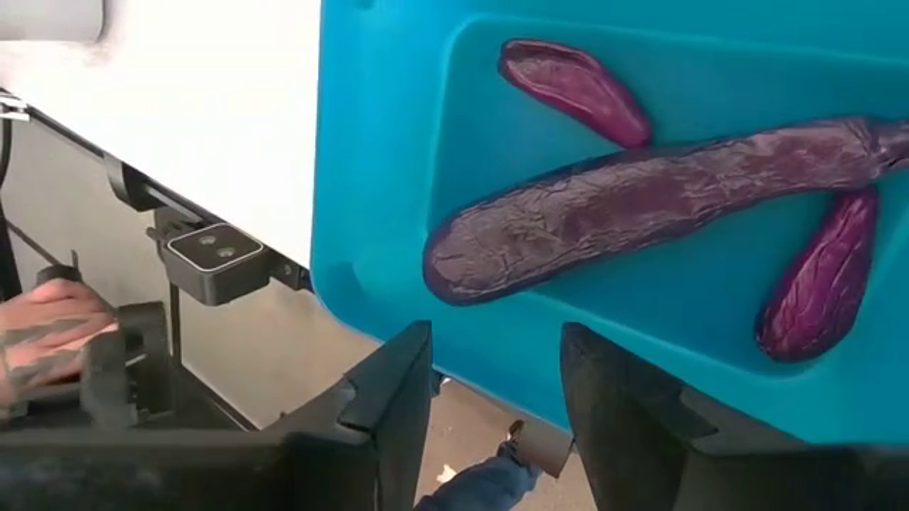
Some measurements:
(1) Based on the image, should the gripper go left or right to retreat from the teal basket at (436, 135)?
Solution: right
(2) In the photo, does the small purple eggplant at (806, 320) lie right or left of the teal basket at (436, 135)?
Solution: right
(3) Looking from the small purple eggplant in the image, is the teal basket at (436, 135) up or down?
Solution: up
(4) do the fingertips overshoot the teal basket at (436, 135) when the gripper goes 0.2 meters forward? True or false?
Solution: true
